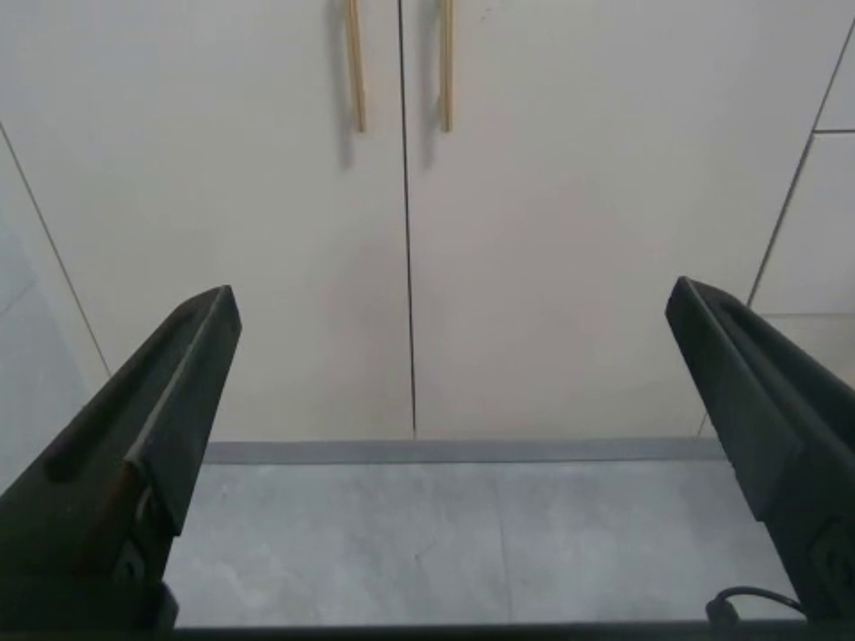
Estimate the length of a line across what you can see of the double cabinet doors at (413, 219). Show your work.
Physical span ~ 79.9 cm
Opposite edges: (45, 219), (775, 219)
Span in the image = 775 - 45 = 730 px
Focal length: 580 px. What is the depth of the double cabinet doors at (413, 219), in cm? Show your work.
Depth = focal length * physical span / span in the image = 580 * 79.9 / 730 = 63.5 cm
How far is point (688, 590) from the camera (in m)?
0.795
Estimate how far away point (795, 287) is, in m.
0.692
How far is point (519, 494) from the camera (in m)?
0.912
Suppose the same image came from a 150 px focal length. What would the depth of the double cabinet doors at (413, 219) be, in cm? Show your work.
Depth = focal length * physical span / span in the image = 150 * 79.9 / 730 = 16.4 cm
